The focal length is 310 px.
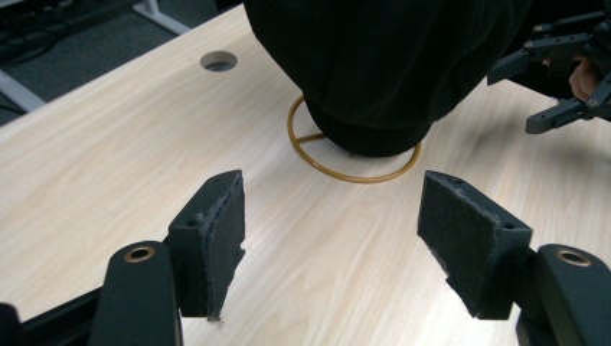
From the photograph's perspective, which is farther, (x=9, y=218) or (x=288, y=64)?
(x=9, y=218)

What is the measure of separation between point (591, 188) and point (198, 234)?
45.6 centimetres

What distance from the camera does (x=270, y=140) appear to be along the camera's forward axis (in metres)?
0.35

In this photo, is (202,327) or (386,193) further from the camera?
(386,193)

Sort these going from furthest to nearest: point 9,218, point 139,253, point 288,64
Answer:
point 9,218 > point 288,64 > point 139,253

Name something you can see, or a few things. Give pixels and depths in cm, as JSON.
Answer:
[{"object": "hat", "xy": [375, 65], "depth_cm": 19.1}]

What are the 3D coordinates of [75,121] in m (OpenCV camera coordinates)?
(-0.254, -0.057, 0.343)

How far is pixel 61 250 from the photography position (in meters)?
0.26

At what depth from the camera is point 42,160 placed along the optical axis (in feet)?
1.01

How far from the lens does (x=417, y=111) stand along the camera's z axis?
0.23 m

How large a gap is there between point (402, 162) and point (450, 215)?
0.28m

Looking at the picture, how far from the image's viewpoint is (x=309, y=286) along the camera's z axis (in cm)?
26.2

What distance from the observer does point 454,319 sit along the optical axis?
257mm

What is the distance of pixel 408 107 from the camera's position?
22.8 centimetres

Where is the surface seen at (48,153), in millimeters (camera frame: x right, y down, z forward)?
(-261, -20, 314)

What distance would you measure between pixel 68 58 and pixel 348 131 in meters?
1.69

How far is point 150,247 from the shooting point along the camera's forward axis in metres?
0.07

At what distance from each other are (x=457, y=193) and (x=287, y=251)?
8.43 inches
